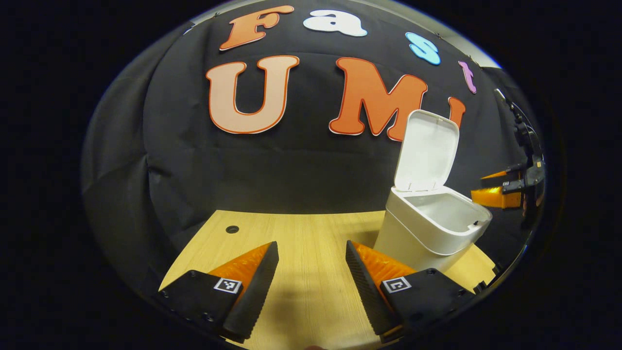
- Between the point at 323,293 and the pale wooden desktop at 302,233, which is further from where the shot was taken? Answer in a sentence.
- Of the two, the pale wooden desktop at 302,233 and the point at 323,293, the farther is the pale wooden desktop at 302,233.
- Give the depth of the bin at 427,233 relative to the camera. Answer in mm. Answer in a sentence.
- The range from the camera to the bin at 427,233 is 165 millimetres.
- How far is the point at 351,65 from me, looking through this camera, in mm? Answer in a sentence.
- Looking through the camera, the point at 351,65 is about 346 millimetres away.
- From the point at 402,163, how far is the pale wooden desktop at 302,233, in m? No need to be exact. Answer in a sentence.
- A string stretched from the point at 402,163 to the pale wooden desktop at 302,233 would measure 0.45 metres.
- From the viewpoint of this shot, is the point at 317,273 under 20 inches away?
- yes
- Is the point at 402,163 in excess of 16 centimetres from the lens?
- yes
